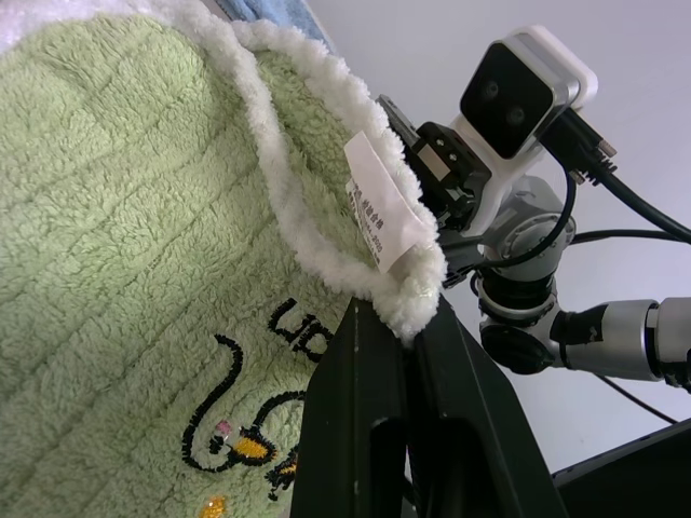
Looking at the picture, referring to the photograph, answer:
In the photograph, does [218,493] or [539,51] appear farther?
[539,51]

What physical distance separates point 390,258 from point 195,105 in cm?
6.5

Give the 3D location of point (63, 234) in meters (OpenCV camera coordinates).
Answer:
(-0.059, -0.005, 0.089)

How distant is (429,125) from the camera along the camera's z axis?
0.656 ft

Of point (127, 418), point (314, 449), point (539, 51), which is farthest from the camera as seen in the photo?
point (539, 51)

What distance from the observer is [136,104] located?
0.099 metres

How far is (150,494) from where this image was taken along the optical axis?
9.1cm

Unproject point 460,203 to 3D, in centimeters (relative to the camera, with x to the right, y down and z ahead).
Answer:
(5.3, -2.6, 19.8)

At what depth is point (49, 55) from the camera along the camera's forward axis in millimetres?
96

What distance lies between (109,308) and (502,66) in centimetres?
16.9

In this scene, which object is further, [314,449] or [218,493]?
[218,493]

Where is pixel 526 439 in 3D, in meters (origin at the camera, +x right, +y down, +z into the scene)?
(0.026, 0.026, 0.060)

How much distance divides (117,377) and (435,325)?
0.217ft

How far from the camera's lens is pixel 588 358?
1.067 feet

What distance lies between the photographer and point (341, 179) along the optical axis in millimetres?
95

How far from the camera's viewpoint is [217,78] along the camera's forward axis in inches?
4.17

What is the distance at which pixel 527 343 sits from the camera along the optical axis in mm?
357

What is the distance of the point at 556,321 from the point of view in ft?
1.133

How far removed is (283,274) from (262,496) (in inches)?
2.03

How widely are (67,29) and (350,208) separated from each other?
0.079m

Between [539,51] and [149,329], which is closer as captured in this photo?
[149,329]

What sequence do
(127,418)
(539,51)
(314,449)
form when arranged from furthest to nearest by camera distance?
(539,51) → (127,418) → (314,449)
